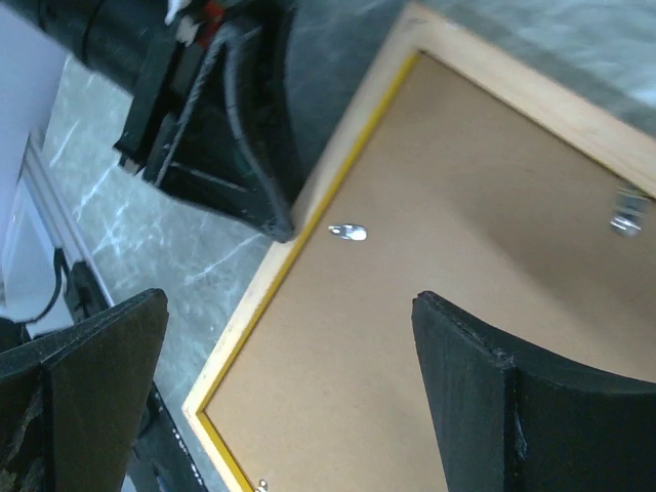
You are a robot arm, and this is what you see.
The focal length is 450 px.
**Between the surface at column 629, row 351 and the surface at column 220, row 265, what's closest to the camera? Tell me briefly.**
Closer: the surface at column 629, row 351

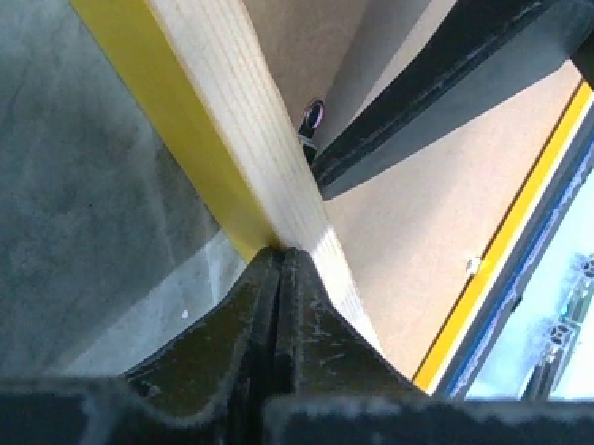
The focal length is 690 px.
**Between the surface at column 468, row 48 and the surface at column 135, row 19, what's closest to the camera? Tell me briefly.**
Closer: the surface at column 135, row 19

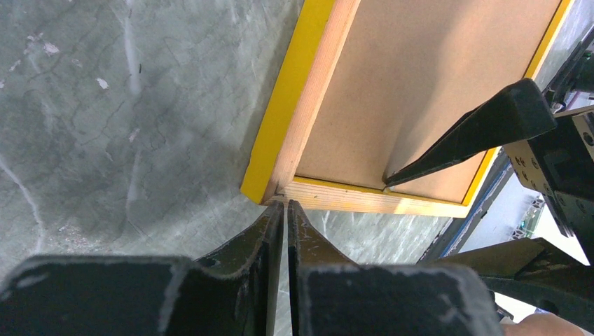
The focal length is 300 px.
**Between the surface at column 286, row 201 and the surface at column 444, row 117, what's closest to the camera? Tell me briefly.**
Closer: the surface at column 286, row 201

